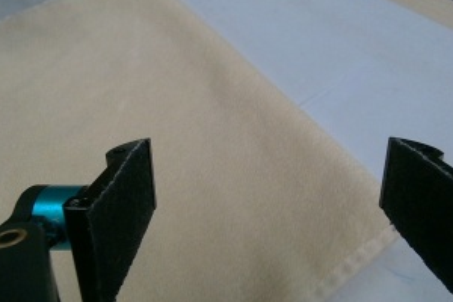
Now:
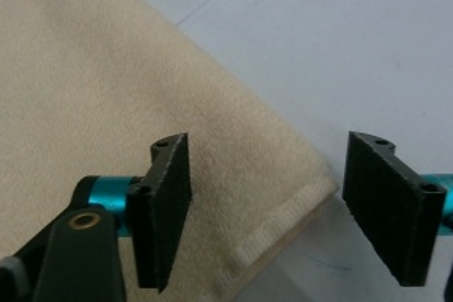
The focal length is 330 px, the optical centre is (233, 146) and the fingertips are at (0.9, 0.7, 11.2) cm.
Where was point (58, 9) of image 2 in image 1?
[222, 87]
